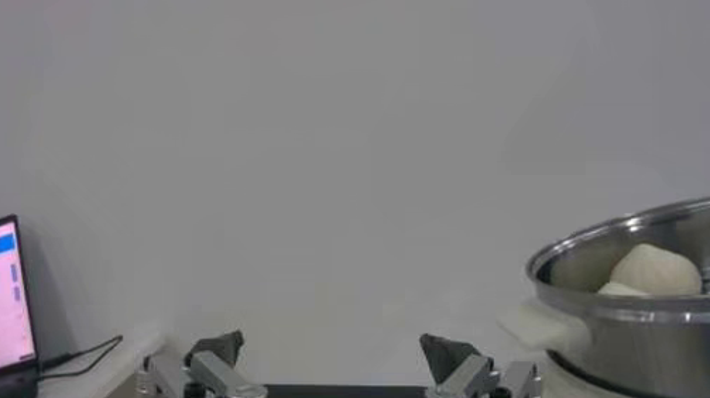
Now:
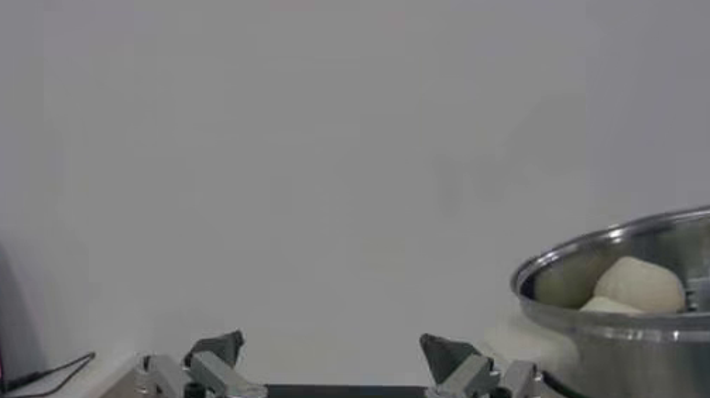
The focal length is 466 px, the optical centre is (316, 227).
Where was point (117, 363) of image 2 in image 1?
[144, 345]
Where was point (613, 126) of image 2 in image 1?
[633, 115]
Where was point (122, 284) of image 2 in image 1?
[148, 270]
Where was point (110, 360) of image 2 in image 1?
[137, 342]
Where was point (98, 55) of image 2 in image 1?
[124, 48]
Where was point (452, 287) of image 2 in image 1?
[469, 274]
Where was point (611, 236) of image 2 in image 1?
[628, 224]
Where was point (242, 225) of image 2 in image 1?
[263, 213]
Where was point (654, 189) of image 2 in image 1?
[674, 178]
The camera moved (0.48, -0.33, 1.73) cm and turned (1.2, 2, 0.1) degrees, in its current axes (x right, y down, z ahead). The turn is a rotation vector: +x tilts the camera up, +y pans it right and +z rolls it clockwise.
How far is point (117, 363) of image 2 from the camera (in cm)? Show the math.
In image 1: (144, 345)
Lens distortion: small
With the camera's turn undone = (144, 345) rotated by (-1.2, -2, -0.1) degrees = (124, 357)
Parallax in x = 124 - 117 = 7 px, too small to triangulate
Depth ≈ 67.6 cm
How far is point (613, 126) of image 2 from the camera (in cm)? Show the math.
In image 1: (633, 115)
Lens distortion: small
With the camera's turn undone = (633, 115) rotated by (-1.2, -2, -0.1) degrees = (608, 127)
Parallax in x = 608 - 613 = -5 px, too small to triangulate
Depth ≈ 65.7 cm
